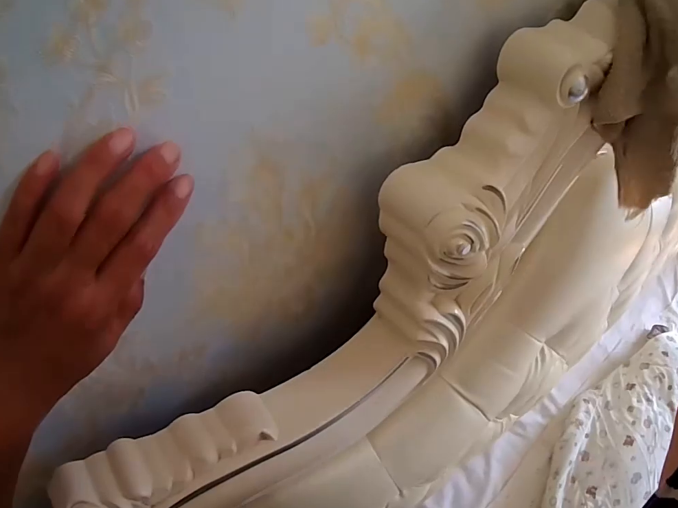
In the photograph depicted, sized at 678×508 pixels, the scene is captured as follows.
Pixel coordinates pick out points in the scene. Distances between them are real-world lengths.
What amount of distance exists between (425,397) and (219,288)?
0.238 metres

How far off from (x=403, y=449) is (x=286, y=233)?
0.953ft

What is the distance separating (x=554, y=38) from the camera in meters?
0.239

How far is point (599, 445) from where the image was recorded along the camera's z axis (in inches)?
33.10

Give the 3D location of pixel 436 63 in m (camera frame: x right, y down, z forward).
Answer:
(0.061, -0.131, 0.264)

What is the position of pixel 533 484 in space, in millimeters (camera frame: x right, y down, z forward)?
(477, 607, 900)

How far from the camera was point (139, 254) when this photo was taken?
0.202 m

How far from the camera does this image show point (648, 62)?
0.237 m

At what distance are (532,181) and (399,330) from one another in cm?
16.4

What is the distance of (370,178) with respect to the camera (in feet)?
1.067

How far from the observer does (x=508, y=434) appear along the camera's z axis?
38.06 inches

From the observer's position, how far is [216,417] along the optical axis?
30.6 cm

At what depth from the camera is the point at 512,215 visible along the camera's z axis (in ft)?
0.956

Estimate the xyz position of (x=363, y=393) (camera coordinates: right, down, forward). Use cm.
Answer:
(1.8, 11.9, 35.0)

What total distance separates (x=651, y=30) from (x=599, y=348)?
3.879ft

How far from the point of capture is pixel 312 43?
20.5cm

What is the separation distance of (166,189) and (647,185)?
369mm
